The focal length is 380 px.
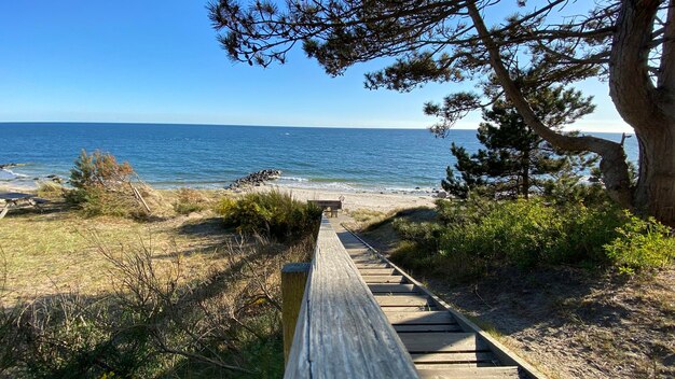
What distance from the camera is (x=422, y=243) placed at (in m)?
8.04

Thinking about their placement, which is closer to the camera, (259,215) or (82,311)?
(82,311)

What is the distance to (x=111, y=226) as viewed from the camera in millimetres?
12406

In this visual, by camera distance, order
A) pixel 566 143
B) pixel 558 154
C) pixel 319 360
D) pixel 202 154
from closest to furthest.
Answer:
pixel 319 360, pixel 566 143, pixel 558 154, pixel 202 154

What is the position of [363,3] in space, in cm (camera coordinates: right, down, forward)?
(37, -258, 522)

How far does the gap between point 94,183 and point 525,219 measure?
14.9 m

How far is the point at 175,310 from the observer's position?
148 inches

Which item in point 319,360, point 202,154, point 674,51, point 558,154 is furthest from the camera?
point 202,154

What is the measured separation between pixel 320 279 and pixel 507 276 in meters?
4.41

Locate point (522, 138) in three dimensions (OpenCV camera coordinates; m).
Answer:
(5.47, -1.52, 11.15)

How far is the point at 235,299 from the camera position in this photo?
451 cm

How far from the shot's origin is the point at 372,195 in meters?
27.4

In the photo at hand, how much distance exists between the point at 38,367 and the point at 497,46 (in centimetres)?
705

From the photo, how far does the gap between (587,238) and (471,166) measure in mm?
7479

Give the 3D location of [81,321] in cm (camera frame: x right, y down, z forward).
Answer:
(-256, 132, 376)

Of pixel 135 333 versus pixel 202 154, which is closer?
pixel 135 333

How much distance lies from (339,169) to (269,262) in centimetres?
4012

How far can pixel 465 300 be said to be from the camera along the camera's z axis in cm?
505

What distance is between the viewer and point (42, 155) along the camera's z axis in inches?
2151

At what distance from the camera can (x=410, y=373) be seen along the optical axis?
75 cm

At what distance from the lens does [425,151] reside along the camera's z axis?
75688 millimetres

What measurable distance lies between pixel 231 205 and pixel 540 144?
10.00m

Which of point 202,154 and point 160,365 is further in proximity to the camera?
point 202,154
